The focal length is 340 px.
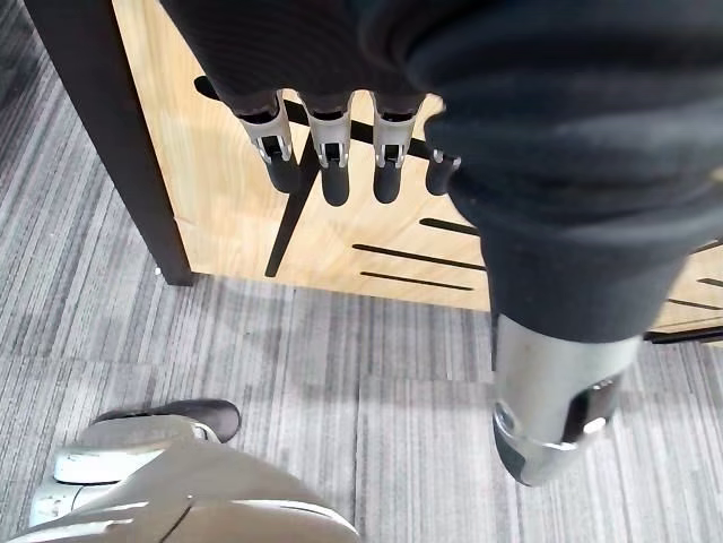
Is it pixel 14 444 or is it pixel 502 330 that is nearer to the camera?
pixel 502 330

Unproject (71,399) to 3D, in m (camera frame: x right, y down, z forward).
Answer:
(-0.430, 0.169, 0.490)

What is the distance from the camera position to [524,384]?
0.300 feet

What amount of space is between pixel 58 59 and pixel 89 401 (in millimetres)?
496

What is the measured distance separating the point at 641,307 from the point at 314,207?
27.8cm

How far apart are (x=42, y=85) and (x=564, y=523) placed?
128.8cm

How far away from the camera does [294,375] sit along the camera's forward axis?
1.962 ft

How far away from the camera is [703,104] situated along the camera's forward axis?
45mm

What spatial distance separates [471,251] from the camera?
392 mm

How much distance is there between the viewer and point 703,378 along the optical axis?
39.14 inches

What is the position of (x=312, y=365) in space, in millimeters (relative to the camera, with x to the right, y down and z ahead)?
(-105, 151, 613)

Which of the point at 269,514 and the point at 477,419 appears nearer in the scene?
the point at 269,514

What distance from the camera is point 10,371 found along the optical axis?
0.477 m

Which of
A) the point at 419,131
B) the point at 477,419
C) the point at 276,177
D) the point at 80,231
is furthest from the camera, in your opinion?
the point at 477,419

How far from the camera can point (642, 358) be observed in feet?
3.039

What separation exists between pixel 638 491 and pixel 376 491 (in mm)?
661

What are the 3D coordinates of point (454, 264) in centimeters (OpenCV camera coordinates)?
(10.6, -2.2, 43.2)

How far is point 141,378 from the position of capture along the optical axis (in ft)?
1.726

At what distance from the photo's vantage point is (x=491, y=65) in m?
0.050

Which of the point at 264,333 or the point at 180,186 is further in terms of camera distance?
the point at 264,333

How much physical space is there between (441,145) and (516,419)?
8.2 cm

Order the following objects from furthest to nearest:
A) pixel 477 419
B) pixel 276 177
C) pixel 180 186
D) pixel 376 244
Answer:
1. pixel 477 419
2. pixel 376 244
3. pixel 180 186
4. pixel 276 177

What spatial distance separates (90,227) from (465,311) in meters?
0.714
